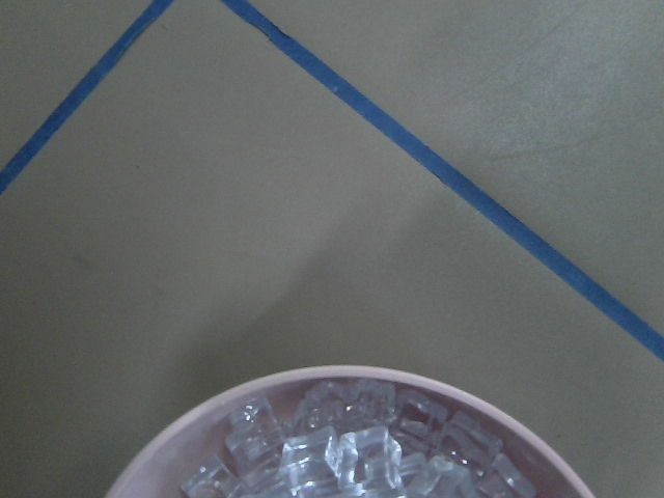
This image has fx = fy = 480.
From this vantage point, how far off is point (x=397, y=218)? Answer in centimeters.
~26.7 cm.
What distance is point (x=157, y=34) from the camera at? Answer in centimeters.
~28.3 cm.
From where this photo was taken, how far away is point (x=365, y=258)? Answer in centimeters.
~26.7 cm.
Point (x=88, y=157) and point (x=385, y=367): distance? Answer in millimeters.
~209 mm.
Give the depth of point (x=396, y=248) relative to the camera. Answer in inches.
~10.5 in.
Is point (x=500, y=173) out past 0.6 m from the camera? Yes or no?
No.
